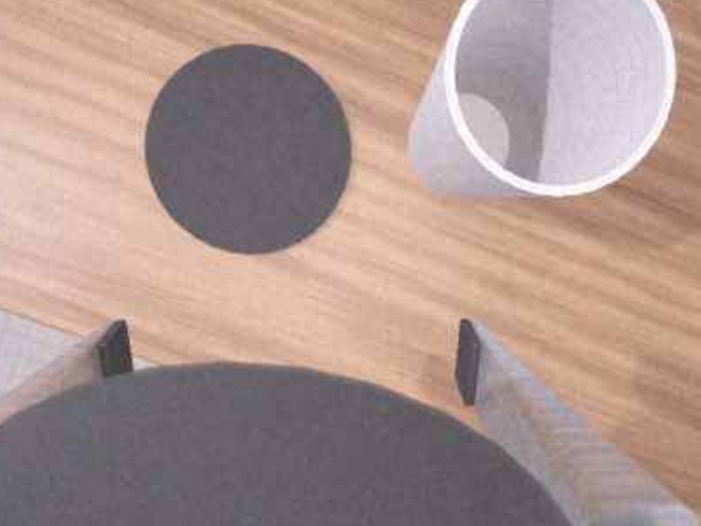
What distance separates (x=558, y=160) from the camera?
25.7 centimetres

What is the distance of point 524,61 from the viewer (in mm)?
268

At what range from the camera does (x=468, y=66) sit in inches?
10.88

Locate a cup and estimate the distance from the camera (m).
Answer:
(546, 82), 0.269 m

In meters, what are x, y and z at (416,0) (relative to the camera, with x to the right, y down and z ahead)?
(0.032, -0.127, 0.311)

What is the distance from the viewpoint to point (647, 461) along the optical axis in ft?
1.061

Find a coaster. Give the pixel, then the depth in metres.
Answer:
(248, 149), 0.297 metres

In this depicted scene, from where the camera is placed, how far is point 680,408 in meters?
0.326

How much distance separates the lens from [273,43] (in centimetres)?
30.3

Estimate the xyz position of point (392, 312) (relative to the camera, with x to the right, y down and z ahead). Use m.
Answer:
(0.021, 0.026, 0.308)

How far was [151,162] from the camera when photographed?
0.957 ft

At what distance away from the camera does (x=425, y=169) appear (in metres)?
0.281
